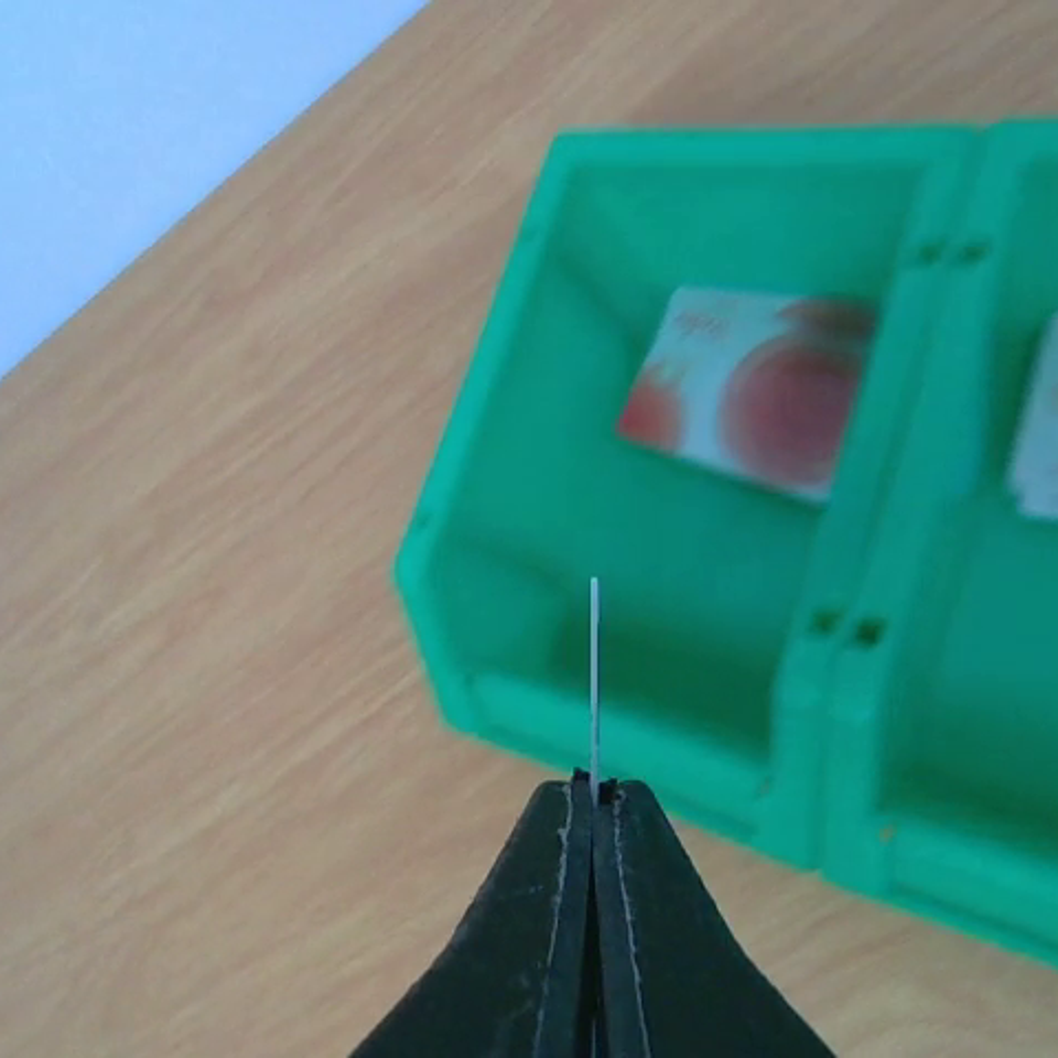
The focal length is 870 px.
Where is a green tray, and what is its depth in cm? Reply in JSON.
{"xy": [1021, 728], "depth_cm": 22.9}
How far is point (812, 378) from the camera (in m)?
0.274
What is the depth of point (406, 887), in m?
0.294
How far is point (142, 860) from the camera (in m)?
0.348
